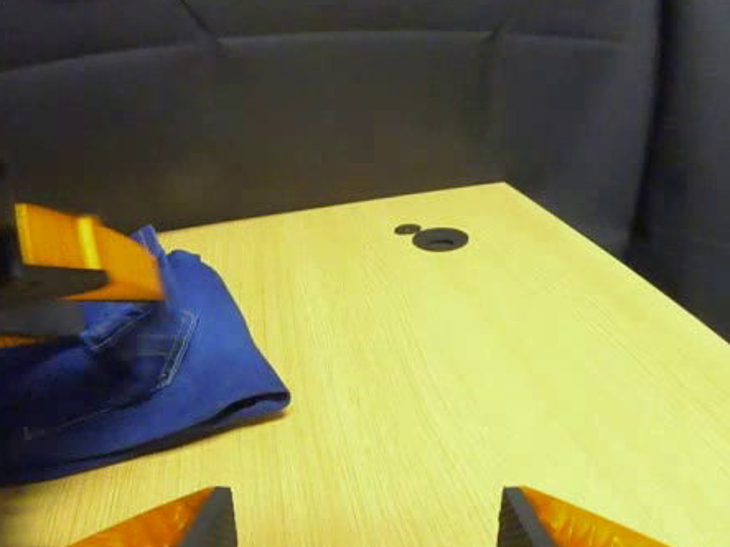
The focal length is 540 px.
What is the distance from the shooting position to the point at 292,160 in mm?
554

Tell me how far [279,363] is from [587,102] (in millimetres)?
526

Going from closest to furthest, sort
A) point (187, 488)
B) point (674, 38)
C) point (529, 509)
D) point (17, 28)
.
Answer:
point (529, 509), point (187, 488), point (17, 28), point (674, 38)

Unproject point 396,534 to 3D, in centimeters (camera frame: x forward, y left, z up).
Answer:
(22.0, -1.5, -14.0)

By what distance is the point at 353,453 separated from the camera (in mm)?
270

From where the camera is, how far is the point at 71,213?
0.515 m

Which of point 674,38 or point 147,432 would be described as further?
point 674,38

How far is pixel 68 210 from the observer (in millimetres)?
511

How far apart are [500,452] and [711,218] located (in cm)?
55.9

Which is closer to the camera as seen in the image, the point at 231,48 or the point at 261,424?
the point at 261,424

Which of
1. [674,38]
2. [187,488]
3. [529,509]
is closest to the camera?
[529,509]

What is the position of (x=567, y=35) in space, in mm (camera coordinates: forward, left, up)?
(535, -243, 319)

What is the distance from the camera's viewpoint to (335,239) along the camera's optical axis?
1.698 feet

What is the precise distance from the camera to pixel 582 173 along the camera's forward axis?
0.659 m

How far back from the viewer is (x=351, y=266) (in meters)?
0.468

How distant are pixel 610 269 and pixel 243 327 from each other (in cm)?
31.0

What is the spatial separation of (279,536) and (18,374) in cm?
20.2

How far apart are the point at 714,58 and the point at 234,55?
58.5 cm

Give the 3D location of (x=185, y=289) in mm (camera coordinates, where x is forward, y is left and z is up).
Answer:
(380, 135, -14)

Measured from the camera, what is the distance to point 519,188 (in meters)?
0.648

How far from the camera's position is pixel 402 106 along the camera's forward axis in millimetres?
544

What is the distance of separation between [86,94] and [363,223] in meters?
0.327

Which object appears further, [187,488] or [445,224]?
[445,224]
